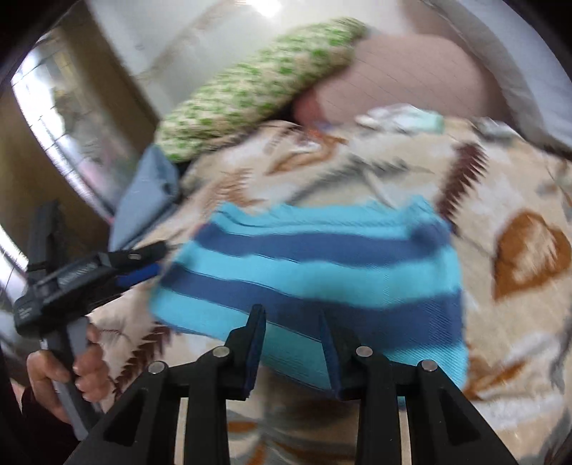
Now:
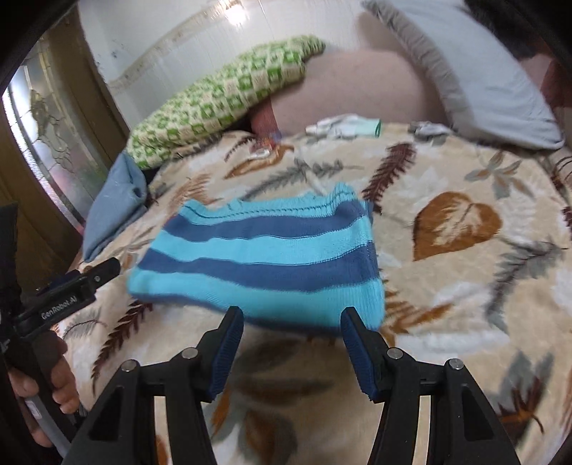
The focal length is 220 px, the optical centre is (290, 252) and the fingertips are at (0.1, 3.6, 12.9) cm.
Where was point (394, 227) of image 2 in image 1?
[472, 254]
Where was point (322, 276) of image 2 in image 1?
[395, 323]
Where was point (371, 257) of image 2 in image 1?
[456, 303]
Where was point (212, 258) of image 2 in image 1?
[252, 282]
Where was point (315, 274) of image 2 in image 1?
[386, 320]
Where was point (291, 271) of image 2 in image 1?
[356, 314]
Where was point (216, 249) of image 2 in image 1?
[258, 270]
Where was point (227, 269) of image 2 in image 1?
[271, 301]
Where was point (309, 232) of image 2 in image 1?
[378, 261]
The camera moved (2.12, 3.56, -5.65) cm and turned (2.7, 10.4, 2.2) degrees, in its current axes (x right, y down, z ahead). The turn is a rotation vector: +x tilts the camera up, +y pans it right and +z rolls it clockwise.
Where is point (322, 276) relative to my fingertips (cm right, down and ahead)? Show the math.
Same point in image 1: (395, 323)
Lens distortion: too large to triangulate
Depth by eye ≈ 20.0 cm
Right of the camera = (x - centre x) · depth / focal length = (322 - 290) · 20.0 / 220 = 2.9 cm
Down from the camera = (y - centre y) · depth / focal length = (276 - 252) · 20.0 / 220 = 2.2 cm
From the fingertips = (right, down, depth) - fingertips = (2.9, 2.2, 20.0) - (0.1, 3.6, 12.9) = (2.8, -1.4, 7.1) cm
Between the fingers? no
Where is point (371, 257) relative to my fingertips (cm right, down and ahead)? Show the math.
Same point in image 1: (456, 303)
Lens distortion: too large to triangulate
Depth by eye ≈ 18.3 cm
Right of the camera ≈ 7.1 cm
Down from the camera ≈ 0.5 cm
From the fingertips = (right, down, depth) - fingertips = (7.1, 0.5, 18.3) - (0.1, 3.6, 12.9) = (7.0, -3.1, 5.4) cm
Between the fingers? no
